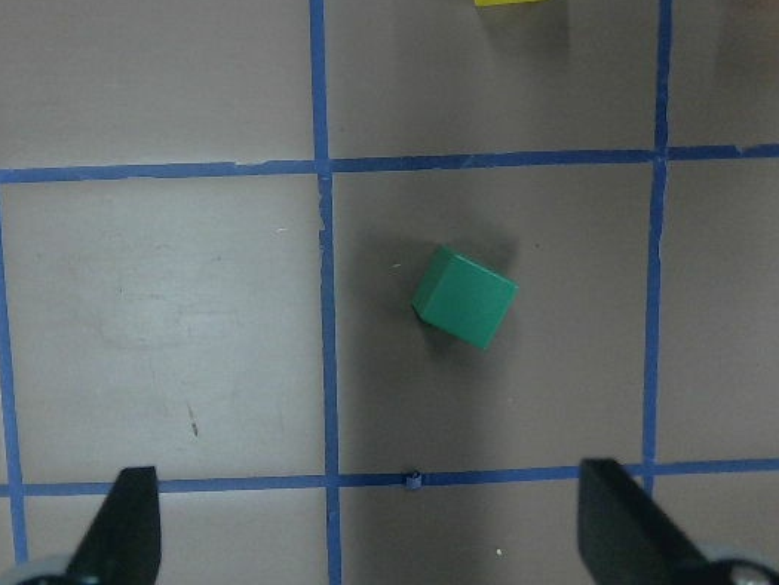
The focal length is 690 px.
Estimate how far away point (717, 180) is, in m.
0.495
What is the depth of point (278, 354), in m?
0.509
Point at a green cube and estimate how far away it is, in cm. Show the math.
Pixel: (462, 299)
Edges: (423, 278), (502, 317)
Size in the image = √((502 − 423)² + (317 − 278)²) = 88 px
True size ≈ 6.0 cm
Distance = focal length × true size ÷ size in the image = 690 × 6.0 ÷ 88 = 47.0 cm
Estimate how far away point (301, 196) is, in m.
0.494
